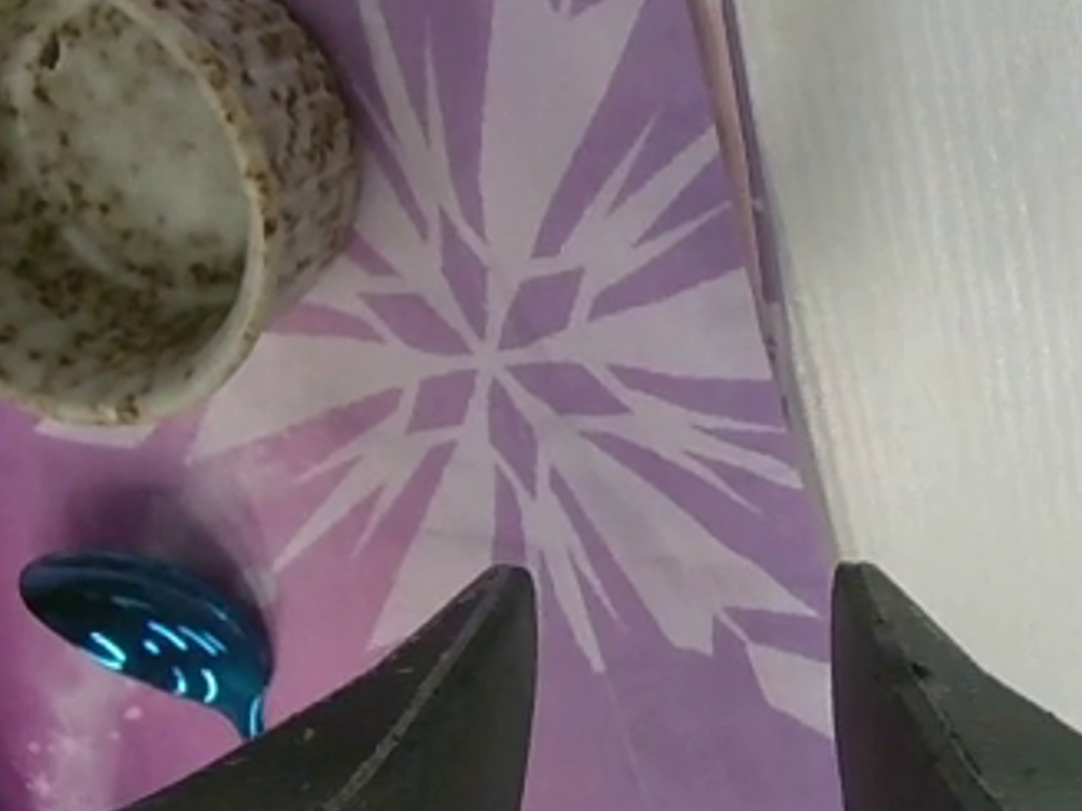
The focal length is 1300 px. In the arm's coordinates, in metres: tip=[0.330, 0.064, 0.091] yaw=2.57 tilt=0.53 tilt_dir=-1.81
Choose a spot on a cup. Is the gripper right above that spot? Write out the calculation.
Cup: at (94, 153)
Spot straight below the gripper: (768, 373)
Offset right in the picture ≈ -0.116 m
Offset up in the picture ≈ 0.032 m
Picture right, in the arm's axes = (cos(yaw), sin(yaw)) = (cos(2.57), sin(2.57)) = (-0.841, 0.541)
Picture up, in the arm's axes = (-sin(yaw), cos(yaw)) = (-0.541, -0.841)
Move = offset right × picture right + offset up × picture up = -0.116 × (-0.841, 0.541) + 0.032 × (-0.541, -0.841) = (0.080, -0.090) m
Goal = tip + move = (0.330, 0.064) + (0.080, -0.090) = (0.410, -0.026) m
Distance to move = √(0.080² + (-0.090)²) = 0.120 m
Lined up (within 0.02 m)? 0.120 ≥ 0.02, so no
